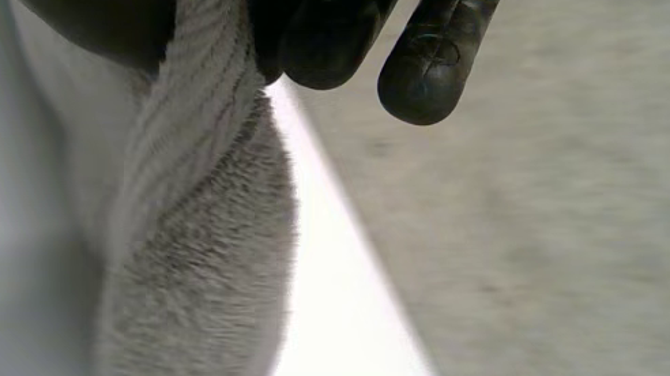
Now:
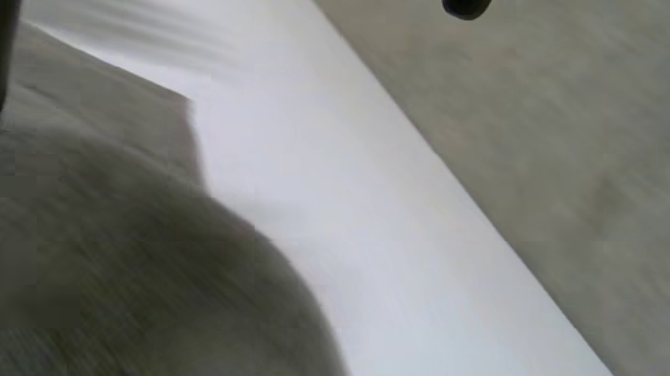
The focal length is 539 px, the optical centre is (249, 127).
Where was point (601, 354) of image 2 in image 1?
[309, 123]
